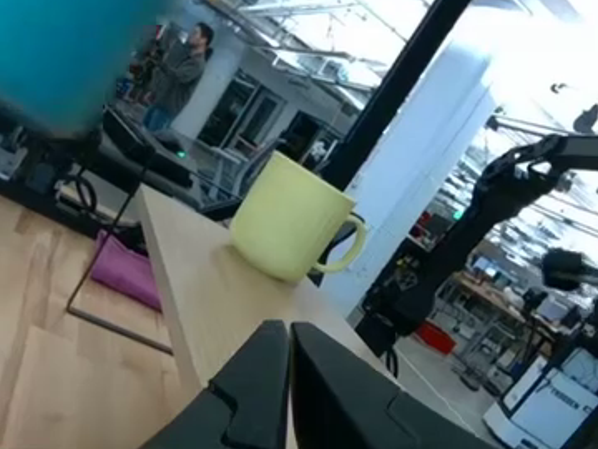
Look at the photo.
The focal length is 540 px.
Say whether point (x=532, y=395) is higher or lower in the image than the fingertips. Lower.
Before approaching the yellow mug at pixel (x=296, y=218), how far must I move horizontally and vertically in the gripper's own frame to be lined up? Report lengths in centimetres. 3 cm to the right and 7 cm down.
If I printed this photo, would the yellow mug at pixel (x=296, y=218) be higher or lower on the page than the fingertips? Higher.
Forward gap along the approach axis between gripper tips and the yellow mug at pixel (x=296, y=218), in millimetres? About 329 mm.
